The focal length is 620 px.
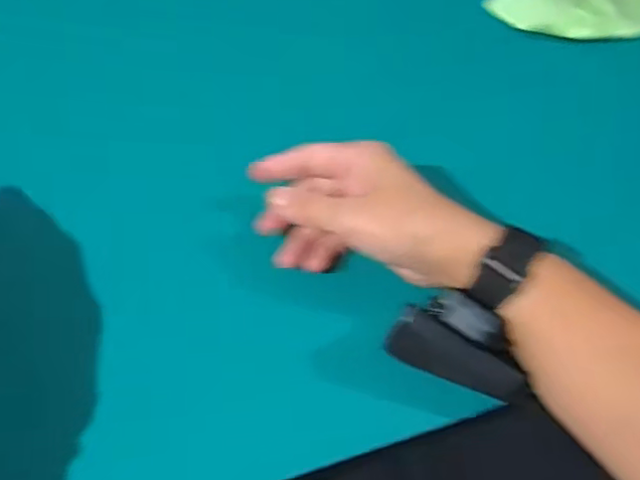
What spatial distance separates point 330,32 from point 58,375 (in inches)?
14.32

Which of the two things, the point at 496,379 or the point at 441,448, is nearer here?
the point at 496,379

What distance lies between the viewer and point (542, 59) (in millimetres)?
496

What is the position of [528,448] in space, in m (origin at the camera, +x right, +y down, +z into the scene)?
(0.166, 0.165, 0.471)

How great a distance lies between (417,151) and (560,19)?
0.16m

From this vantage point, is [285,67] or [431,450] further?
[285,67]

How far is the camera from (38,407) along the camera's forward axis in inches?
15.98

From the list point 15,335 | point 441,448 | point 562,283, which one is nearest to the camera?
point 562,283

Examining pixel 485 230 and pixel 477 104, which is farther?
pixel 477 104

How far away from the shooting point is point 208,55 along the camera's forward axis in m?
0.57

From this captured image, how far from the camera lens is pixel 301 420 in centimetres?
35.4

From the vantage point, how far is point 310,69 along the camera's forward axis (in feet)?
1.85

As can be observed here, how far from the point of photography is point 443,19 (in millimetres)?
538

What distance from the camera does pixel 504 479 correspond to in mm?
479

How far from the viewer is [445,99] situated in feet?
1.74

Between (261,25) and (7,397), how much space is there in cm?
37.3

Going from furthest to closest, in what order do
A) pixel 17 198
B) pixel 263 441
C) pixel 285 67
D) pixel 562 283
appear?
1. pixel 285 67
2. pixel 17 198
3. pixel 263 441
4. pixel 562 283

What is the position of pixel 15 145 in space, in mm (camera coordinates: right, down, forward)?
(-234, -73, 504)

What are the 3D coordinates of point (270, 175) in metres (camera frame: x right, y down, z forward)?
(-0.029, -0.040, 0.395)

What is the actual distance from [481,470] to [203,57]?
0.43 m

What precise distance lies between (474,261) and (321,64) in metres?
0.31

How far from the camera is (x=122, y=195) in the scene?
46.6 cm

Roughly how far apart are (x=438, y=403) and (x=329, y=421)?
0.210ft
